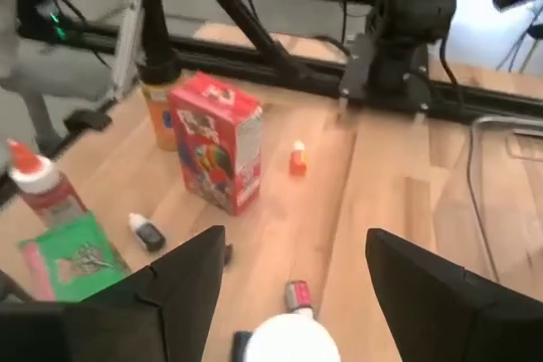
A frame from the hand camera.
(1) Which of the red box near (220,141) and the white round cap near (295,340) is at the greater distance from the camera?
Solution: red box
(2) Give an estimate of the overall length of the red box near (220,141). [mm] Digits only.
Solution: 136
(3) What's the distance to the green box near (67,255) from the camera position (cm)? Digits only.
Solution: 16.4
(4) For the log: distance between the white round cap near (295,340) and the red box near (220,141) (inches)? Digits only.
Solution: 6.7
